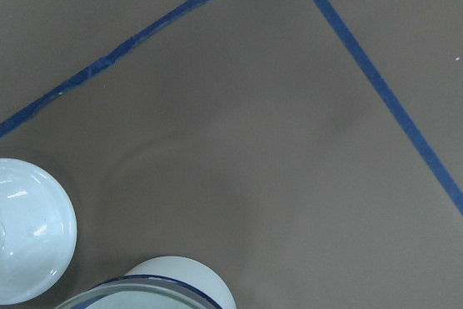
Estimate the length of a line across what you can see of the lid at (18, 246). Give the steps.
Actual size ≈ 10.2 cm
Endpoints: (18, 160), (18, 301)
Size in pixels = 301 - 160 = 141 px
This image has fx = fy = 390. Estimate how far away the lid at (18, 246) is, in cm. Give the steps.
Distance = focal length × actual size / size in pixels = 390 × 10.2 / 141 = 28.2 cm
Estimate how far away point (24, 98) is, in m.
0.30
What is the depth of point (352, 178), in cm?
29.0
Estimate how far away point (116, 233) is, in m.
0.29
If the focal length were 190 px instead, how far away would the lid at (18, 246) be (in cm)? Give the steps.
Distance = focal length × actual size / size in pixels = 190 × 10.2 / 141 = 13.7 cm
